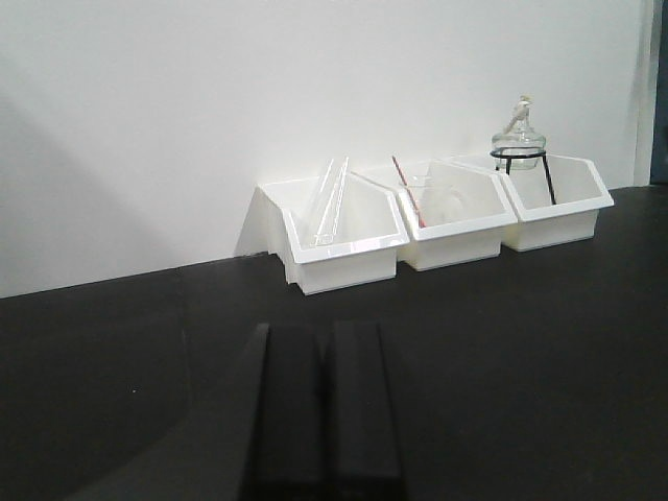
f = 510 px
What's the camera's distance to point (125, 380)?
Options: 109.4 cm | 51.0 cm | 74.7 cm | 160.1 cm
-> 51.0 cm
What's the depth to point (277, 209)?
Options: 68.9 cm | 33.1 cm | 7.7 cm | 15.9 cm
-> 68.9 cm
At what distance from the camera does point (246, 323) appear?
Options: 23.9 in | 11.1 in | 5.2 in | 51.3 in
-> 23.9 in
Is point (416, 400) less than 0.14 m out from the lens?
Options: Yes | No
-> Yes
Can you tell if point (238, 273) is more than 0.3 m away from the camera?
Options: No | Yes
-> Yes
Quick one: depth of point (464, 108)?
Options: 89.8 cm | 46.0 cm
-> 89.8 cm
